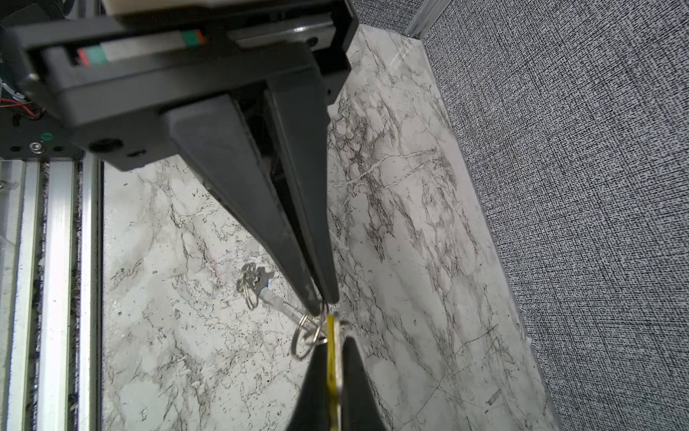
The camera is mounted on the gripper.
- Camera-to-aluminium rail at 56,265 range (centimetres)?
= 27
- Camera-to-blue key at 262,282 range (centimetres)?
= 36
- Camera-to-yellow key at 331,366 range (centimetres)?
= 8
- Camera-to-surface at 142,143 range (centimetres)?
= 8
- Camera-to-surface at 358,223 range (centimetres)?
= 46
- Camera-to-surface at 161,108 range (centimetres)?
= 7
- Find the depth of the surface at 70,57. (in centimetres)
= 6
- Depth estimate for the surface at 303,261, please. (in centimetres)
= 9
